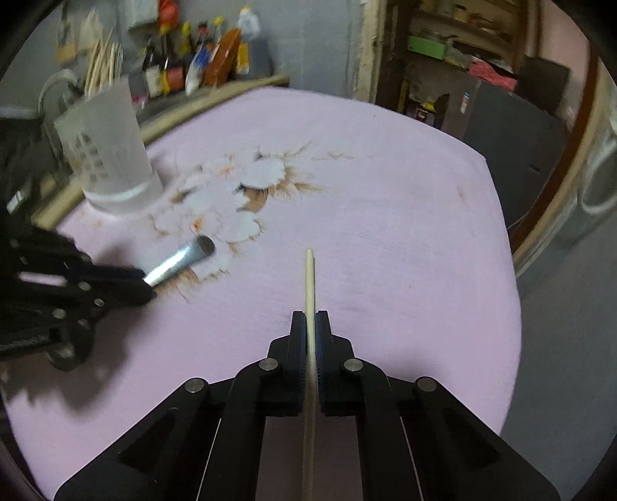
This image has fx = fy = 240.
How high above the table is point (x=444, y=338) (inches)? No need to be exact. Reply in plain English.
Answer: It's 0 inches up.
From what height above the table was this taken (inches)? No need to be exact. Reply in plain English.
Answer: The camera is at 5 inches.
